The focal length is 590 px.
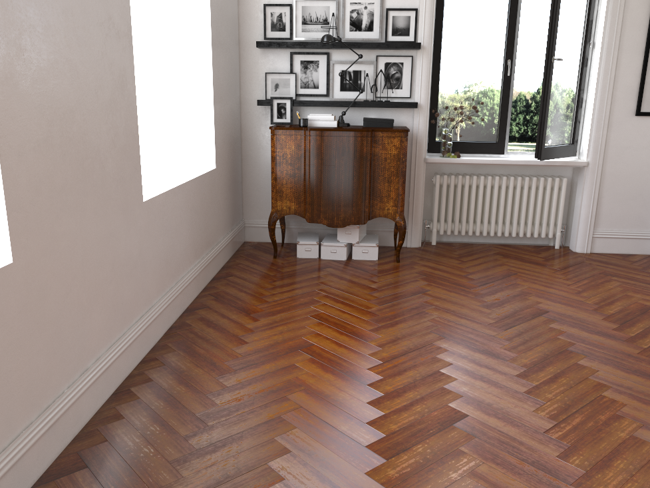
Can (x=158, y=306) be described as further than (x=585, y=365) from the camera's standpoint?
Yes

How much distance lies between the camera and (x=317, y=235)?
578cm

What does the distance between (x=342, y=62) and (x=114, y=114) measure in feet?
10.2

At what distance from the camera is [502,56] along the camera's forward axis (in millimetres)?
5794

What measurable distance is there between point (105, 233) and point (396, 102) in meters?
3.41

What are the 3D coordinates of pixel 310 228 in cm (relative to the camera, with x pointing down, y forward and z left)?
(-16, 604, 15)

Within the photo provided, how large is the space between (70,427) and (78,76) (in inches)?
60.3

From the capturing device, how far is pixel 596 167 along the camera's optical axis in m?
5.67

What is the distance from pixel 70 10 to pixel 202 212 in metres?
2.22

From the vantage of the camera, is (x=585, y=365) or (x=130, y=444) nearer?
(x=130, y=444)

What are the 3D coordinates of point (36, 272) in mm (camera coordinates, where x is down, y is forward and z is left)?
(112, 2292, 1124)

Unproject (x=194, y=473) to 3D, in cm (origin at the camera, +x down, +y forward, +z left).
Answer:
(93, 236, 53)

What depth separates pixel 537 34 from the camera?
856cm

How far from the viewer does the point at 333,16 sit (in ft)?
18.1

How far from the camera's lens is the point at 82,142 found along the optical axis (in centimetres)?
264

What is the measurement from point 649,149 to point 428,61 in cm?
227

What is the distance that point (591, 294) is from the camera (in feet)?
15.2

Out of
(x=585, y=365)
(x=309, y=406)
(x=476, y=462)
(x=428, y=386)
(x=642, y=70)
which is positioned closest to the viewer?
(x=476, y=462)

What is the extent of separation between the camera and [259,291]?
4590mm

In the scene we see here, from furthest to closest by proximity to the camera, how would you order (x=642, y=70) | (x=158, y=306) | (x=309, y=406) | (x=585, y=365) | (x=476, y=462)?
(x=642, y=70) → (x=158, y=306) → (x=585, y=365) → (x=309, y=406) → (x=476, y=462)

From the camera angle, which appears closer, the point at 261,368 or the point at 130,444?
the point at 130,444

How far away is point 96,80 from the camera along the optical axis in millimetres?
2755

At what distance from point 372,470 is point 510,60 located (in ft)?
15.2
